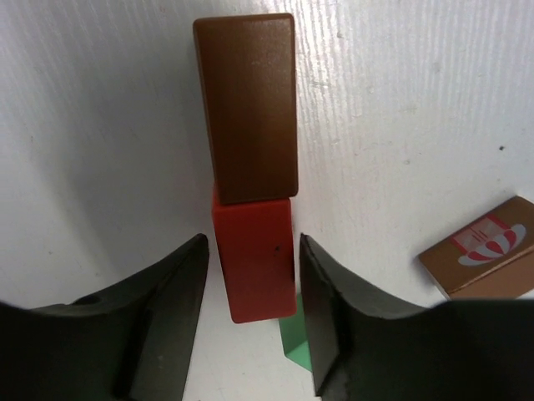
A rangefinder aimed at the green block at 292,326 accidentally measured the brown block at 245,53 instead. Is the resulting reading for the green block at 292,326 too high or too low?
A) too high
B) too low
B

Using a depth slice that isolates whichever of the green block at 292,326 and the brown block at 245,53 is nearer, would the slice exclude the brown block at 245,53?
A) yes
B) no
B

